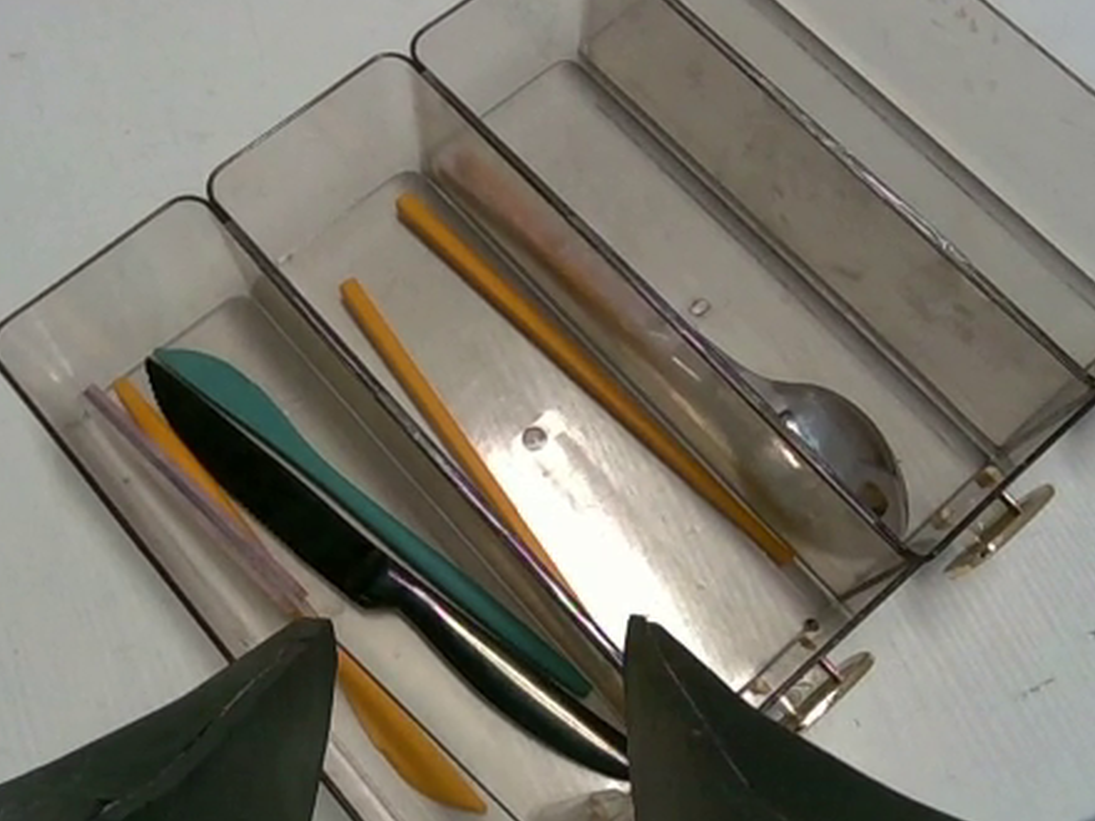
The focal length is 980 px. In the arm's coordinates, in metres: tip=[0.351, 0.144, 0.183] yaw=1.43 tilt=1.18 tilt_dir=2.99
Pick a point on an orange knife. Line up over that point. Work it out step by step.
Orange knife: pixel (406, 742)
Where the gripper would land: (483, 739)
Gap right in the image ≈ -0.024 m
Gap up in the image ≈ -0.001 m
Image right, in the arm's axes = (cos(yaw), sin(yaw)) = (cos(1.43), sin(1.43)) = (0.140, 0.990)
Image up, in the arm's axes = (-sin(yaw), cos(yaw)) = (-0.990, 0.140)
Move = gap right * image right + gap up * image up = -0.024 * (0.140, 0.990) + (-0.001) * (-0.990, 0.140) = (-0.002, -0.024) m
New position = tip + move = (0.351, 0.144) + (-0.002, -0.024) = (0.349, 0.120) m
Distance to move = sqrt((-0.002)^2 + (-0.024)^2) = 0.024 m
Already lined up (within 0.02 m)? 0.024 >= 0.02, so no
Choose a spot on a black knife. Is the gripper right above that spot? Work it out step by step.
Black knife: pixel (431, 635)
Where the gripper would land: (483, 739)
Gap right in the image ≈ -0.017 m
Gap up in the image ≈ 0.032 m
Image right, in the arm's axes = (cos(yaw), sin(yaw)) = (cos(1.43), sin(1.43)) = (0.140, 0.990)
Image up, in the arm's axes = (-sin(yaw), cos(yaw)) = (-0.990, 0.140)
Move = gap right * image right + gap up * image up = -0.017 * (0.140, 0.990) + 0.032 * (-0.990, 0.140) = (-0.034, -0.012) m
New position = tip + move = (0.351, 0.144) + (-0.034, -0.012) = (0.317, 0.132) m
Distance to move = sqrt((-0.034)^2 + (-0.012)^2) = 0.036 m
Lined up (within 0.02 m)? 0.036 >= 0.02, so no
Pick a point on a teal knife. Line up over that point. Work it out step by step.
Teal knife: pixel (357, 511)
Where the gripper would land: (483, 739)
Gap right in the image ≈ -0.043 m
Gap up in the image ≈ 0.073 m
Image right, in the arm's axes = (cos(yaw), sin(yaw)) = (cos(1.43), sin(1.43)) = (0.140, 0.990)
Image up, in the arm's axes = (-sin(yaw), cos(yaw)) = (-0.990, 0.140)
Move = gap right * image right + gap up * image up = -0.043 * (0.140, 0.990) + 0.073 * (-0.990, 0.140) = (-0.078, -0.032) m
New position = tip + move = (0.351, 0.144) + (-0.078, -0.032) = (0.273, 0.112) m
Distance to move = sqrt((-0.078)^2 + (-0.032)^2) = 0.084 m
Already lined up (within 0.02 m)? 0.084 >= 0.02, so no
